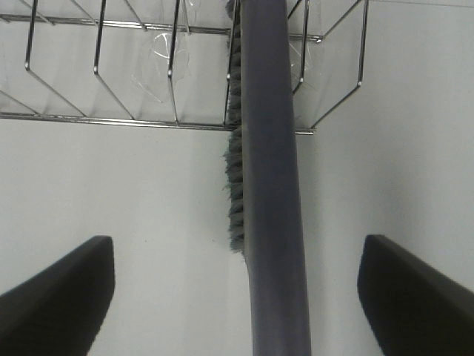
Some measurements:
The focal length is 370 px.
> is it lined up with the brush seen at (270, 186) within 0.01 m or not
Nope.
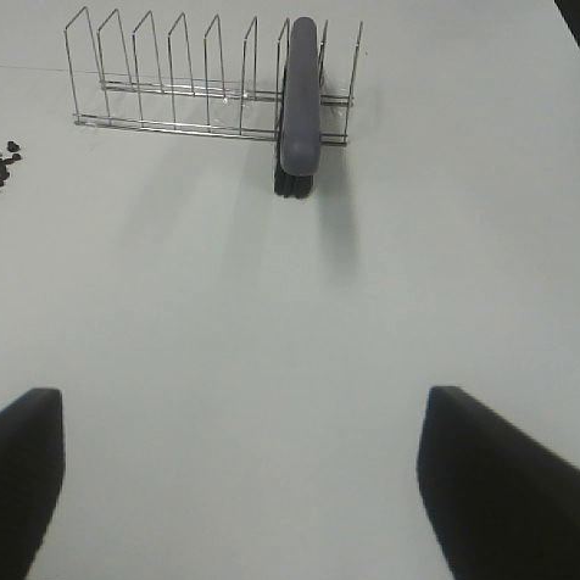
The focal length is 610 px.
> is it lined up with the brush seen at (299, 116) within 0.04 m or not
Nope.
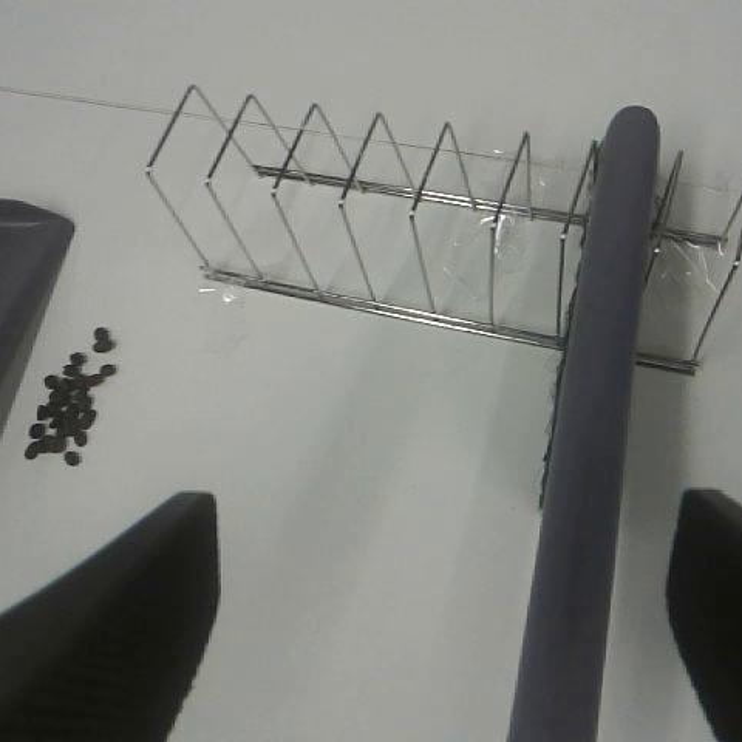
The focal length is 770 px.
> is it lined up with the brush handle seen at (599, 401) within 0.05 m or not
Nope.
